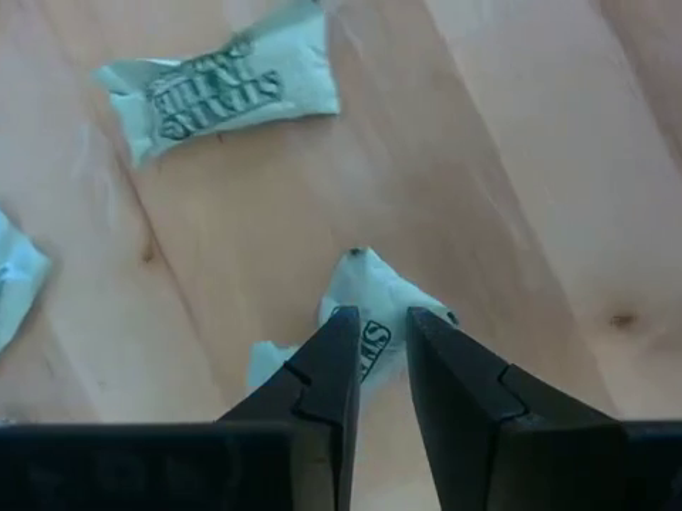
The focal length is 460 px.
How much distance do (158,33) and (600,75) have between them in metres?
0.105

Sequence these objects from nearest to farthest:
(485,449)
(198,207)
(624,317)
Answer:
1. (485,449)
2. (624,317)
3. (198,207)

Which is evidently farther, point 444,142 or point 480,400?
point 444,142

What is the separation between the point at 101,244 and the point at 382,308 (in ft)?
0.264

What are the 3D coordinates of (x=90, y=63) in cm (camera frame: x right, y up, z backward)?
(-6.6, 5.1, -12.2)

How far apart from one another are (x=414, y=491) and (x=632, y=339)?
64mm

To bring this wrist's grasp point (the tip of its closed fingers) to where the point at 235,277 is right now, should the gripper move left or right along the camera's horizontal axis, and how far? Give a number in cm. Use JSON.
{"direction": "left", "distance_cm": 4.0}

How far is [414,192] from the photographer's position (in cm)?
10.8

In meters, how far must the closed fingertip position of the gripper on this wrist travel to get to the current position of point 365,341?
0.007

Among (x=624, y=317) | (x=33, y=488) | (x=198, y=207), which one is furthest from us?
(x=198, y=207)

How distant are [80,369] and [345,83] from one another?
0.364ft

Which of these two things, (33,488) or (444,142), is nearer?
(33,488)

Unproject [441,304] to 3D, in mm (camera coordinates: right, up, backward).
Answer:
(24, -11, -109)

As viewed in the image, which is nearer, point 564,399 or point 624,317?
point 564,399

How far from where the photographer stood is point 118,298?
13.0 cm

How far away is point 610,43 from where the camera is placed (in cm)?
9.4

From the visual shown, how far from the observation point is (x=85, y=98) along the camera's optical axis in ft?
0.408

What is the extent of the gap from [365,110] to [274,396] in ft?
0.230

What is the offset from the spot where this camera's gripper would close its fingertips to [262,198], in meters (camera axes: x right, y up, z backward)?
(-0.032, 0.032, -0.007)

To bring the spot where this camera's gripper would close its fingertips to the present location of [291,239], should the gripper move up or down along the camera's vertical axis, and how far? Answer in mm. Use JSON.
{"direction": "up", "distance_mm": 22}

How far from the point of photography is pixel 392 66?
0.105m

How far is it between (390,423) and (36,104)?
0.422ft

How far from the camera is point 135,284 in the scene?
0.128m

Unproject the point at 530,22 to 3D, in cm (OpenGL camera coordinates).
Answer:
(4.1, 5.0, -9.7)

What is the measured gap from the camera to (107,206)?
5.00 inches

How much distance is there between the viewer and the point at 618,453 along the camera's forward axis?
3.7cm

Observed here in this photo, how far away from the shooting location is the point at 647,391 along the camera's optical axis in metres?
0.102
